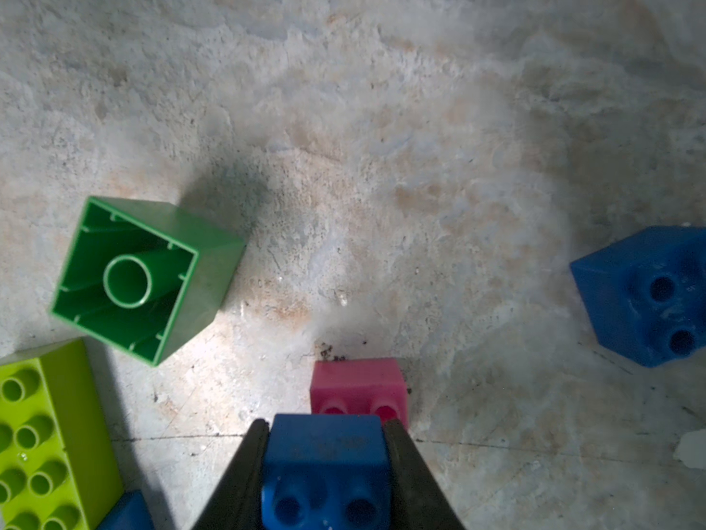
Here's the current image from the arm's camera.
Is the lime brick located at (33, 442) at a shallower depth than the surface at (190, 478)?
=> yes
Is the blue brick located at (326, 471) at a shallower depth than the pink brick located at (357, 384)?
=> yes
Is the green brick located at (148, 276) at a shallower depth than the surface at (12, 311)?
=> yes
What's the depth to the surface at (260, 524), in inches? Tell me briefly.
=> The surface at (260, 524) is at a depth of 2.9 in.
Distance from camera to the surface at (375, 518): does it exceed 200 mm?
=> no
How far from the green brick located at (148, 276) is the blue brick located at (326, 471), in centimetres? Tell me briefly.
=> Straight-line distance, the blue brick located at (326, 471) to the green brick located at (148, 276): 6.3 cm.
